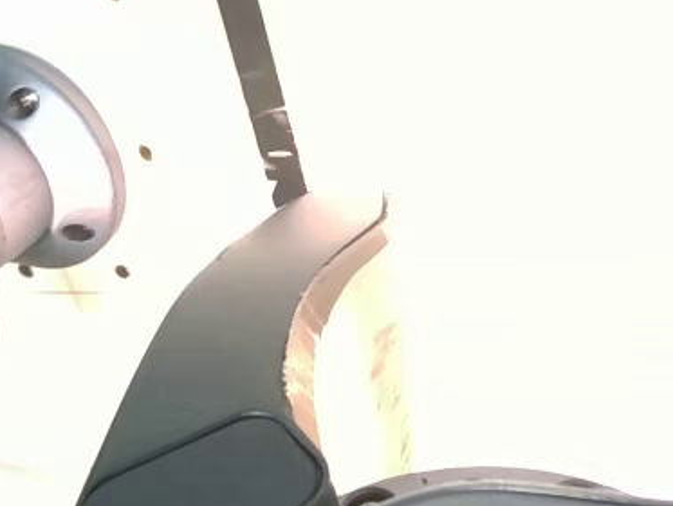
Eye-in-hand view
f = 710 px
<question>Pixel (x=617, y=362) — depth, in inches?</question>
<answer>11.6</answer>
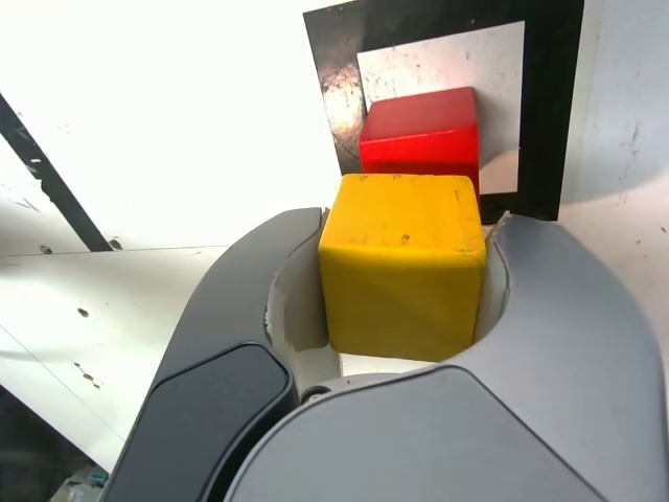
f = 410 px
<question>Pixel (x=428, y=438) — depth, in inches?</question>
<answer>2.1</answer>
